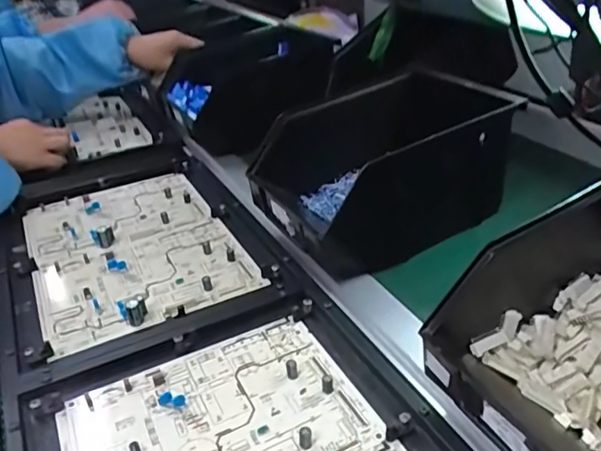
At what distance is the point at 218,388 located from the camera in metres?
0.412

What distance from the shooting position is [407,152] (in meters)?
0.453

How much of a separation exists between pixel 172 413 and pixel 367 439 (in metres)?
0.140

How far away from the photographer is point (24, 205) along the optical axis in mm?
683

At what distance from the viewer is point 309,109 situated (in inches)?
22.51

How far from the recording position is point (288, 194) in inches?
23.64

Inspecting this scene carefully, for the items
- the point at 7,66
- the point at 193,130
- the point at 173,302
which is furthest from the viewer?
the point at 7,66

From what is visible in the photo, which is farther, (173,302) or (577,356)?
(173,302)

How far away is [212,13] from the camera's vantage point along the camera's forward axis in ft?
3.799

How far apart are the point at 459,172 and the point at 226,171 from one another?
14.83 inches

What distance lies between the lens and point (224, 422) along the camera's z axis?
0.384 meters

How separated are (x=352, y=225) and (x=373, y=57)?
28.2cm

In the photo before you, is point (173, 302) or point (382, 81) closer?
point (173, 302)

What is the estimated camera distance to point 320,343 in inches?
17.75

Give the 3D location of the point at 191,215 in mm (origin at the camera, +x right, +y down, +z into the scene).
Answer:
(-131, -12, 656)

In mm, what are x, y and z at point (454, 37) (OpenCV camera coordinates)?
(172, -210, 609)

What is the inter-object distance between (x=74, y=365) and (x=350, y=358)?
0.219 metres

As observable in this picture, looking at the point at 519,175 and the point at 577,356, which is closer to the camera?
the point at 577,356

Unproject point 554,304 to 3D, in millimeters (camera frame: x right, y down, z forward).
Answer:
(185, 57, 398)

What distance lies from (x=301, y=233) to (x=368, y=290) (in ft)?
0.263

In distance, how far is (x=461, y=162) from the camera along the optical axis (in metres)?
0.490

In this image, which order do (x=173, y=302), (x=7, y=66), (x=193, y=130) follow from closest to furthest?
(x=173, y=302), (x=193, y=130), (x=7, y=66)

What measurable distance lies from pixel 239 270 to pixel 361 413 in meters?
0.208
